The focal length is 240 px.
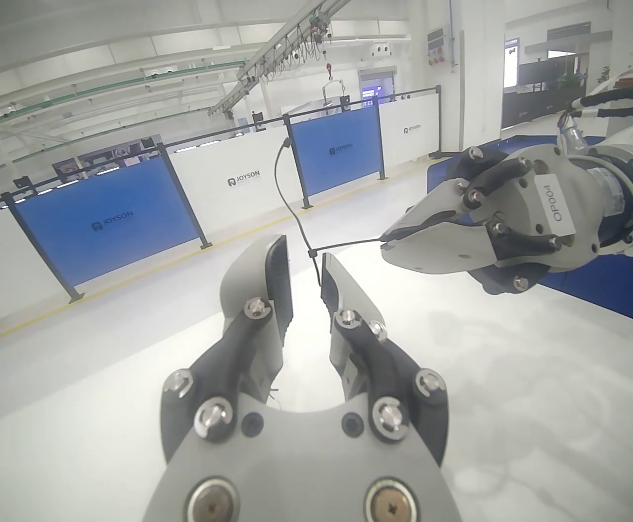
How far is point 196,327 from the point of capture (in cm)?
48.3

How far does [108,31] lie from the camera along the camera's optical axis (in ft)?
10.39

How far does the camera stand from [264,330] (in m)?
0.08

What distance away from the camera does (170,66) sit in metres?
4.06

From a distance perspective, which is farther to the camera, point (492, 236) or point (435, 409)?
point (492, 236)

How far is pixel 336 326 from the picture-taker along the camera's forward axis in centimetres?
8.7

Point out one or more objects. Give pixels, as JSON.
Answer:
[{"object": "small black junction", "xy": [313, 254]}]

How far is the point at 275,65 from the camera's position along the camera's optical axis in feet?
16.34

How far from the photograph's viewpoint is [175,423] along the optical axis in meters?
0.06

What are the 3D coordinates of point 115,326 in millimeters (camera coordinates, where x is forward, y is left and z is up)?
(1814, 1519, -524)

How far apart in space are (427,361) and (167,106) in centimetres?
589.4

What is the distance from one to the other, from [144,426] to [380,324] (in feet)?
1.33

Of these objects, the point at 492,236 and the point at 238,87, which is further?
the point at 238,87

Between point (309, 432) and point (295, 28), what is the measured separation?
22.465 feet

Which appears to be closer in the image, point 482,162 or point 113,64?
point 482,162

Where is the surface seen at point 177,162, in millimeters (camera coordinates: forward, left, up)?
(2495, 1395, 1062)

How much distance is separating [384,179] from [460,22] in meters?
2.30

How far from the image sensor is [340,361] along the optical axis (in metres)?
0.08
